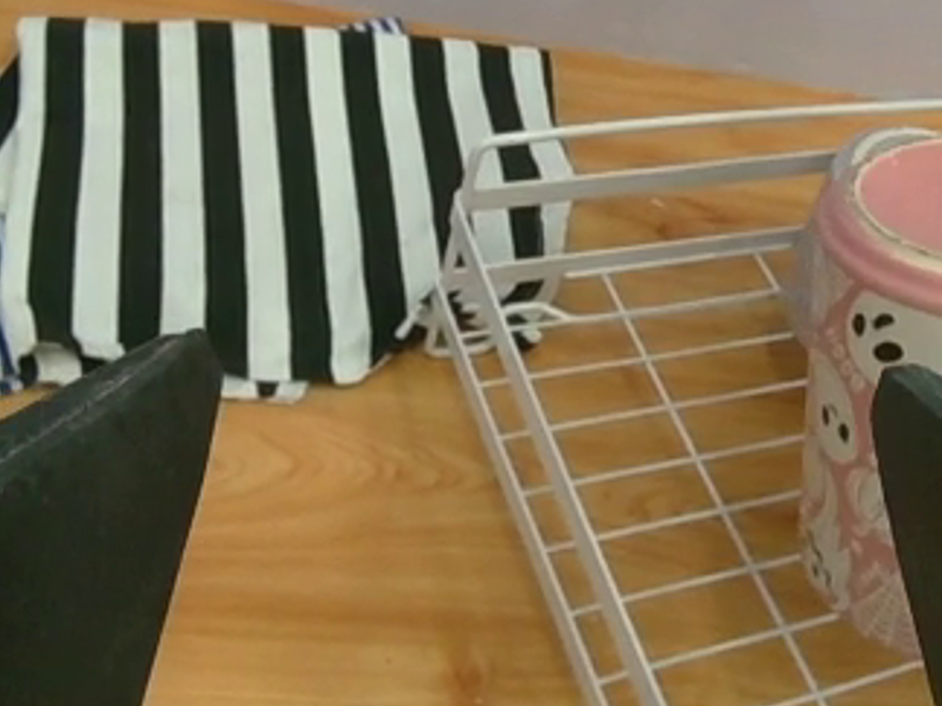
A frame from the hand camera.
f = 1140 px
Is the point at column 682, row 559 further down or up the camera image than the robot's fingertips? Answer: down
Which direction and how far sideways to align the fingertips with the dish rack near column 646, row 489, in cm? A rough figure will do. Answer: right: 4 centimeters
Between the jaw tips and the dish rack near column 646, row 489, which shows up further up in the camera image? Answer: the jaw tips
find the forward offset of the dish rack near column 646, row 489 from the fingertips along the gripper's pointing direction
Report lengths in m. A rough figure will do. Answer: 0.16 meters
